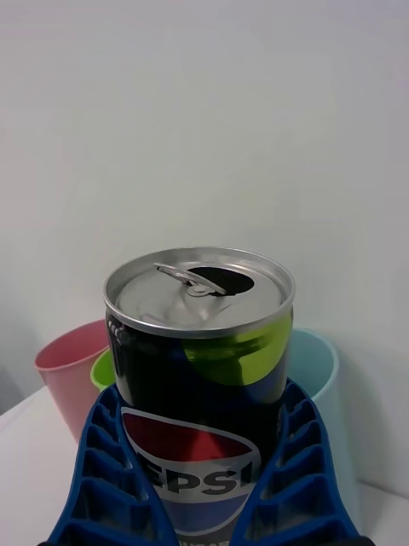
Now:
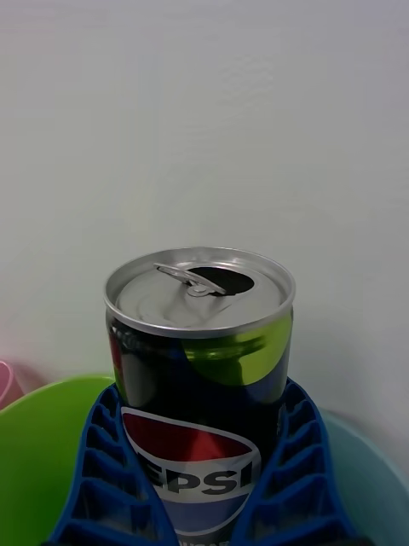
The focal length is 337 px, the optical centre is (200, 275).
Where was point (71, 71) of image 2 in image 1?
[178, 154]
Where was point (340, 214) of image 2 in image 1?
[300, 217]
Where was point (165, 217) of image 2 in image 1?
[220, 222]
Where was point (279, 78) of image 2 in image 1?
[268, 157]
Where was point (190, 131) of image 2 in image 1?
[231, 180]
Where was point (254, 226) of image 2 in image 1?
[262, 224]
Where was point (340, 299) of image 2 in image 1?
[306, 260]
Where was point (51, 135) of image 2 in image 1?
[165, 182]
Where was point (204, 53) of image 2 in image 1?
[236, 148]
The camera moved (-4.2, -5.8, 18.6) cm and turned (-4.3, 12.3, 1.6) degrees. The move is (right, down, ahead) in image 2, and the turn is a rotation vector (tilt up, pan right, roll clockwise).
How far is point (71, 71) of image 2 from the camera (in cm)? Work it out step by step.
Same point in image 1: (178, 154)
Lens distortion: small
With the camera's turn undone = (178, 154) rotated by (4.3, -12.3, -1.6) degrees = (97, 121)
Disparity in y = 121 - 71 = 50 px
Pixels from centre = 121 - 275 = -154 px
Depth = (focal length × move down - pixels from centre × move ahead) / disparity = (337 × (-5.8) - (-154) × 18.6) / 50 = (-1954.6 - (-2864.4)) / 50 = 909.8 / 50 = 18.2 cm
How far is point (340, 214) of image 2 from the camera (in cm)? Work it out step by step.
Same point in image 1: (300, 217)
Lens distortion: small
With the camera's turn undone = (300, 217) rotated by (4.3, -12.3, -1.6) degrees = (224, 192)
Disparity in x = 224 - 340 = -116 px
Pixels from centre = 224 - 200 = 24 px
Depth = (focal length × move right - pixels from centre × move ahead) / disparity = (337 × (-4.2) - 24 × 18.6) / (-116) = (-1415.4 - 446.4) / (-116) = -1861.8 / (-116) = 16.1 cm
